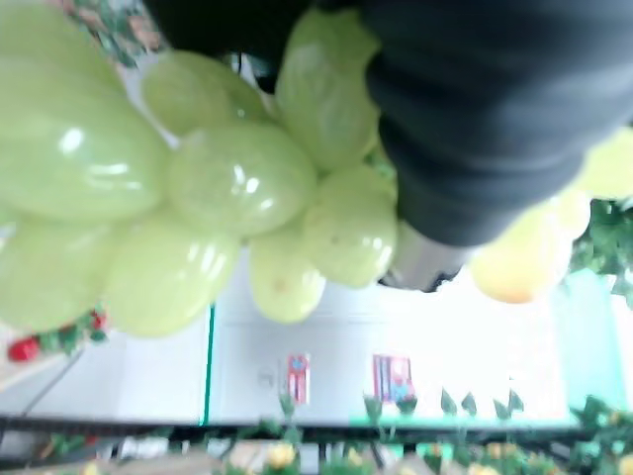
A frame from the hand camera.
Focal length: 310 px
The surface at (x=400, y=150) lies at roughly 6.2 cm from the camera.
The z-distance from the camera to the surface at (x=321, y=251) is 7.8 cm.
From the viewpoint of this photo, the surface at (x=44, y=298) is 7.1 cm away.
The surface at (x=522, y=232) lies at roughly 9.1 cm from the camera.
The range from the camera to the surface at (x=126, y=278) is 7.4 cm.
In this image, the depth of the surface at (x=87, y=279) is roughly 7.3 cm.
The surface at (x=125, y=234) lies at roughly 7.4 cm from the camera.
